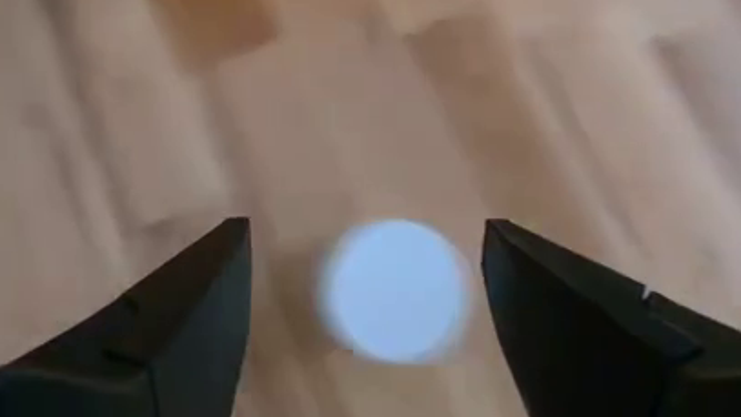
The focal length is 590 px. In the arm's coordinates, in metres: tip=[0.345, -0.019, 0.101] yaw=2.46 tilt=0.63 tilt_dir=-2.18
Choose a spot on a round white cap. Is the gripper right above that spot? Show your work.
Round white cap: at (395, 288)
Where the gripper would land: (365, 259)
Gap right in the picture ≈ 0.008 m
Gap up in the picture ≈ -0.008 m
Picture right, in the arm's axes = (cos(yaw), sin(yaw)) = (cos(2.46), sin(2.46)) = (-0.777, 0.630)
Picture up, in the arm's axes = (-sin(yaw), cos(yaw)) = (-0.630, -0.777)
Move = gap right · picture right + gap up · picture up = 0.008 · (-0.777, 0.630) + (-0.008) · (-0.630, -0.777) = (-0.001, 0.011) m
New position = tip + move = (0.345, -0.019) + (-0.001, 0.011) = (0.344, -0.008) m
Distance to move = √((-0.001)² + 0.011²) = 0.011 m
Lined up (within 0.02 m)? 0.011 < 0.02, so yes
